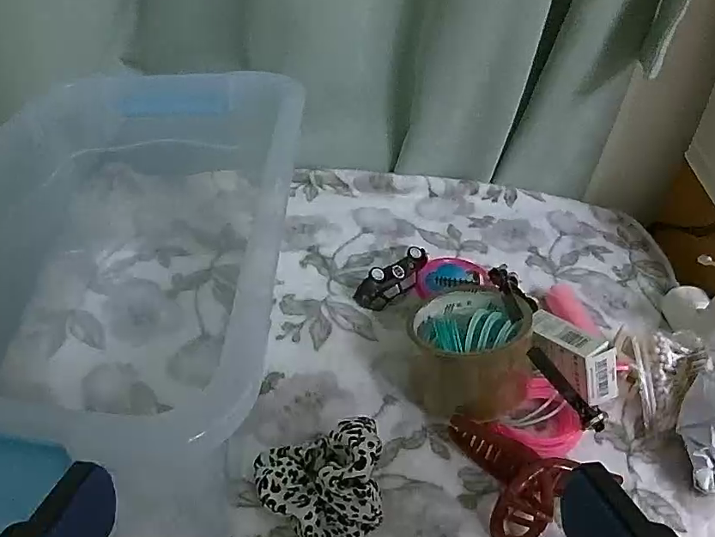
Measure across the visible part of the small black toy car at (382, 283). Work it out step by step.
Real span ≈ 7.1 cm
Endpoints: (356, 302), (426, 253)
Span in pixels = √((426 − 356)² + (302 − 253)²) = 85 px
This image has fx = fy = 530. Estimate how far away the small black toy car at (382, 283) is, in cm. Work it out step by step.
Distance from the camera = focal length × real span ÷ span in pixels = 530 × 7.1 ÷ 85 = 44.3 cm
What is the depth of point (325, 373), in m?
0.372
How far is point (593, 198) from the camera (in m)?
0.570
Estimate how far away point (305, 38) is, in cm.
42.0
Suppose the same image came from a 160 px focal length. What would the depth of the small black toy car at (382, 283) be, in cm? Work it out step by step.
Distance from the camera = focal length × real span ÷ span in pixels = 160 × 7.1 ÷ 85 = 13.4 cm
